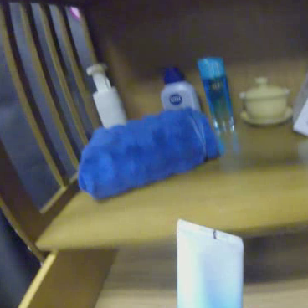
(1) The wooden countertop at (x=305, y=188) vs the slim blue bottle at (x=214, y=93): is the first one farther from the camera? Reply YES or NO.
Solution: NO
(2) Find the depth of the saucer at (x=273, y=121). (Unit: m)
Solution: approximately 0.402 m
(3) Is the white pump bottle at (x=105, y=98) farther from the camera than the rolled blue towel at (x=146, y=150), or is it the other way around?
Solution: the white pump bottle
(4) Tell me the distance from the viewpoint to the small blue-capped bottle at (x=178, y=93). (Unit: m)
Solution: approximately 0.467 m
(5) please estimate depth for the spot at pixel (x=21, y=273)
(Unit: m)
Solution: approximately 0.605 m
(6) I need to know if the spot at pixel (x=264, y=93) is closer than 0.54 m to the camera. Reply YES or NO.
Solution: YES
